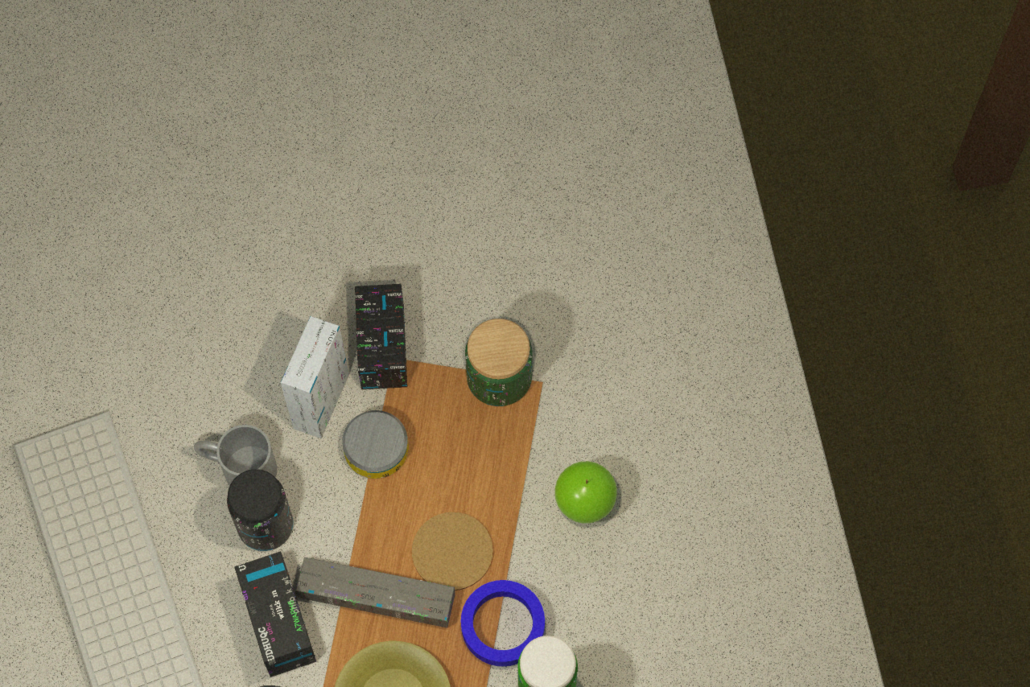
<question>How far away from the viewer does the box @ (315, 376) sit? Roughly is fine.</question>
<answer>Around 2.7m.</answer>
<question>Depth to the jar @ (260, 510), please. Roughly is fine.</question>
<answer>Around 2.7m.</answer>
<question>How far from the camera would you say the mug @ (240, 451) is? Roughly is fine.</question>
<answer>Around 2.8m.</answer>
